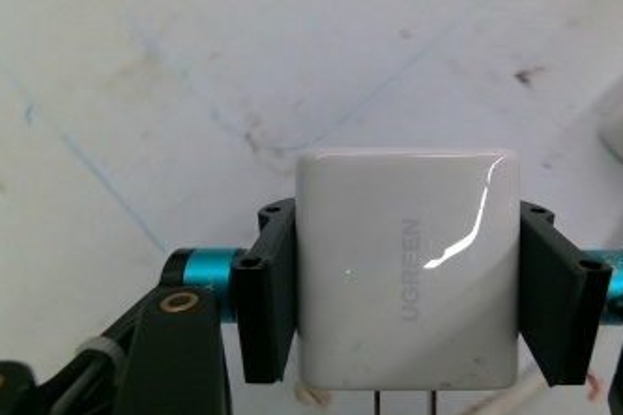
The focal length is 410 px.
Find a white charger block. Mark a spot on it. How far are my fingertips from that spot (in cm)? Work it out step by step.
Where the fingertips would meet: at (399, 251), depth ≈ 11.4 cm
White charger block: at (406, 214), depth ≈ 8.8 cm
Forward = object depth - fingertip depth = 8.8 - 11.4 = -2.6 cm
Right of the fingertips ≈ -0.1 cm
Down from the fingertips ≈ -1.0 cm
Total distance = √(forward² + right² + down²) = √((-2.6)² + (-0.1)² + (-1.0)²) = 2.8 cm
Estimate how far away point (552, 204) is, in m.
0.177
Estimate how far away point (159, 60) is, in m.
0.179
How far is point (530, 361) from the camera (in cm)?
16.4
